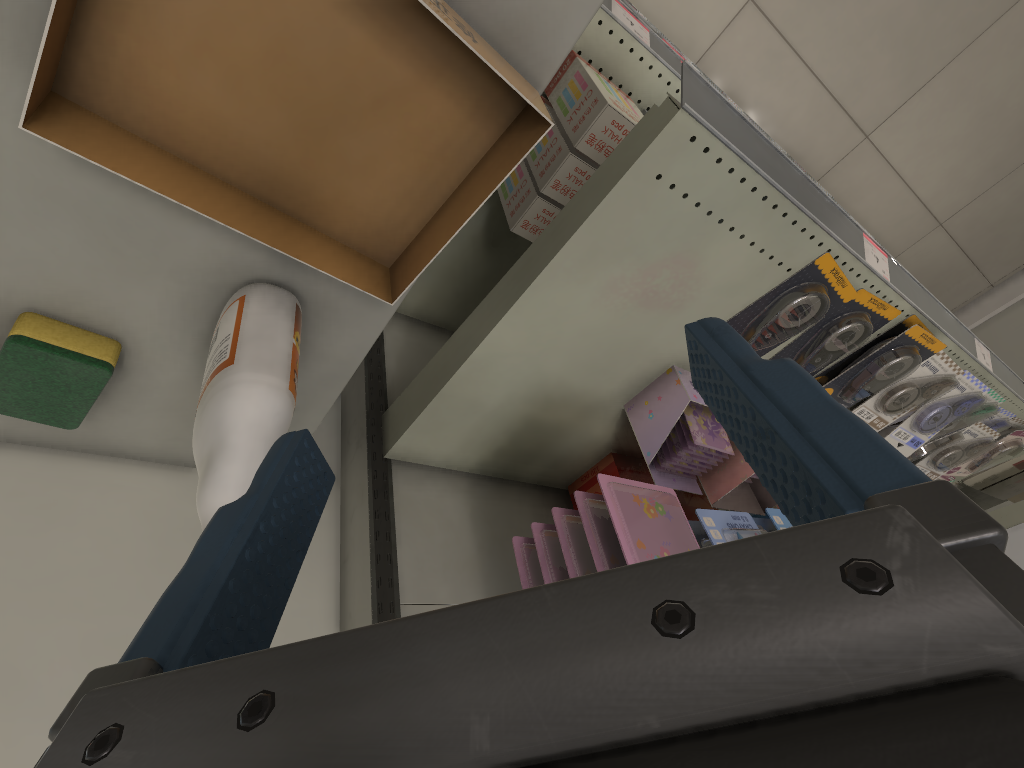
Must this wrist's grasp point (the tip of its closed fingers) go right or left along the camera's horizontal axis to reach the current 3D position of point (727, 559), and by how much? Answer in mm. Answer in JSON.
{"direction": "right", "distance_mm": 29}

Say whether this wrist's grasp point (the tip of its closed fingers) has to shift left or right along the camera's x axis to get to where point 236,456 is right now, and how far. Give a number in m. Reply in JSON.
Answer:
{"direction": "left", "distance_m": 0.169}

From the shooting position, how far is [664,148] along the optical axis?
387 mm

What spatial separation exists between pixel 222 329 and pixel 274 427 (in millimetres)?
97

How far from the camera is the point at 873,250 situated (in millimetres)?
551

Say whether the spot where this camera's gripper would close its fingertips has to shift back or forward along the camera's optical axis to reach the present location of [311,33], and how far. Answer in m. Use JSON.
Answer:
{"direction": "forward", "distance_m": 0.134}

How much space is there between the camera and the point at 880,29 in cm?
125.7

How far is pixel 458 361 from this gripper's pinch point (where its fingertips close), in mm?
388

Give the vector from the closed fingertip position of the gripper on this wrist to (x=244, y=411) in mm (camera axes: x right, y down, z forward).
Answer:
(-168, 11, 184)

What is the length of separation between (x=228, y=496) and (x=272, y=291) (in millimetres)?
160

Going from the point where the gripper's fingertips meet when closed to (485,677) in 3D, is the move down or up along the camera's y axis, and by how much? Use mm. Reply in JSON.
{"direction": "down", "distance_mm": 26}

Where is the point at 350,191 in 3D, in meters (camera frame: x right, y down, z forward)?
(-0.111, -0.132, 0.362)

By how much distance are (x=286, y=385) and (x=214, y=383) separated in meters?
0.046

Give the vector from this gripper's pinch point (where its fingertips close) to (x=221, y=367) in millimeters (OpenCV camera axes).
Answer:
(-193, -17, 202)

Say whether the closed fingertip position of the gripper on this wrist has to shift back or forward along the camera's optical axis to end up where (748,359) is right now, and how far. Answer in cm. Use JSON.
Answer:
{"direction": "back", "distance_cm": 3.5}

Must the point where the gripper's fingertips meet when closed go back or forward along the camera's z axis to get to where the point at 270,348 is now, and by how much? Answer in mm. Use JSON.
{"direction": "forward", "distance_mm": 213}

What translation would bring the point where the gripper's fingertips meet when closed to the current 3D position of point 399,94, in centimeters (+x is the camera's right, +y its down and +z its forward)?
(-6.4, -18.2, 16.6)

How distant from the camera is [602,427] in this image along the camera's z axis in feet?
2.220

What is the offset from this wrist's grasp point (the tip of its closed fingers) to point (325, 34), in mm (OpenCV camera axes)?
(-98, -198, 135)

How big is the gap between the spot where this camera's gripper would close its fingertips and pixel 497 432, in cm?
48.7
